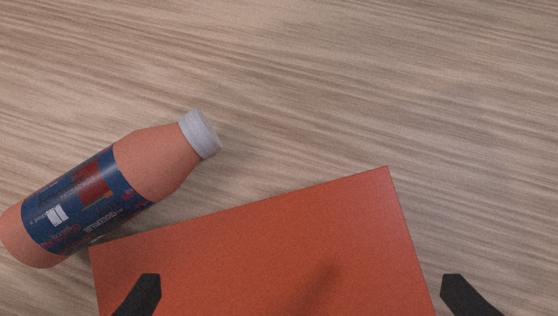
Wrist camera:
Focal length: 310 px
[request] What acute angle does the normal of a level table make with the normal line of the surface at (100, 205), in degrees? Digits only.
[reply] 33
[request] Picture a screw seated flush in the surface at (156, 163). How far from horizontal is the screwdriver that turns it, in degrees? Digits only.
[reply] 59
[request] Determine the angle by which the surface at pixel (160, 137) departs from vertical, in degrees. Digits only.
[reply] 64
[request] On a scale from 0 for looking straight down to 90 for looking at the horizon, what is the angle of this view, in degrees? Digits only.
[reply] 9
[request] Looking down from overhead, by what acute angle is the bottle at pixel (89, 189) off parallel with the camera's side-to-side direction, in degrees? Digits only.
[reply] 32
